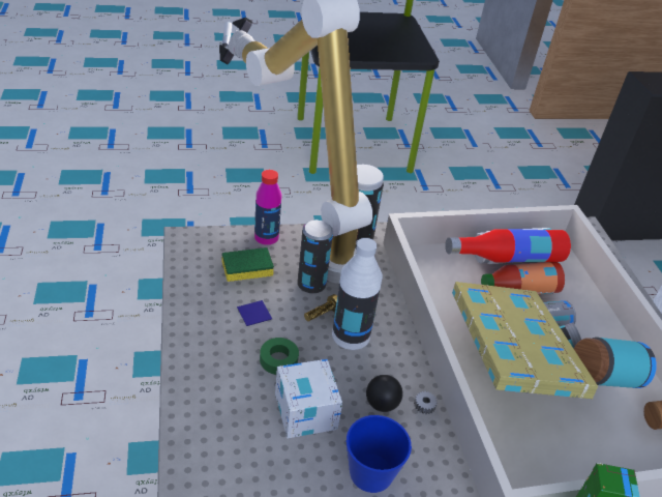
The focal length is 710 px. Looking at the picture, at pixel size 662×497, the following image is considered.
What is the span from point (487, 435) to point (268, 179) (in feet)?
1.92

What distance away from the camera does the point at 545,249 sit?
1.29 m

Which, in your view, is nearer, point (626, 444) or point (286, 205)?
point (626, 444)

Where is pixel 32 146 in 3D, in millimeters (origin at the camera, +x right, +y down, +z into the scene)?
(-1100, -376, 2627)

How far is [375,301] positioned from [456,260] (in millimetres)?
310

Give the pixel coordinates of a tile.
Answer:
(254, 313)

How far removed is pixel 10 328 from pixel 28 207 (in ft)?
1.79

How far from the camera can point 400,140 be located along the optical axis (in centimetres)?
291.5

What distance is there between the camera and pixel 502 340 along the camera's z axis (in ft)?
3.56

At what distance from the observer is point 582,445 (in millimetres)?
1091

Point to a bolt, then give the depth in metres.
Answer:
[322,309], 1.231 metres

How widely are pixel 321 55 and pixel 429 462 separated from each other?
64.5 cm

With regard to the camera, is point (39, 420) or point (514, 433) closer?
point (514, 433)

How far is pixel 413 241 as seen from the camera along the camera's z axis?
1.41 metres

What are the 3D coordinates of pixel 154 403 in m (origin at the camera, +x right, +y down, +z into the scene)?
(-0.453, 0.398, 1.831)

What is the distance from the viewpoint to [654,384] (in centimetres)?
120.0

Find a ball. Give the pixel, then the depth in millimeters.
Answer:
[384,392], 1070 millimeters

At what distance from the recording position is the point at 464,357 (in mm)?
1203

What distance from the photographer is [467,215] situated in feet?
4.56

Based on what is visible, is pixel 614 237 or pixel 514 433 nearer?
pixel 514 433

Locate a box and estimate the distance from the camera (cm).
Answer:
(307, 398), 102.8 cm
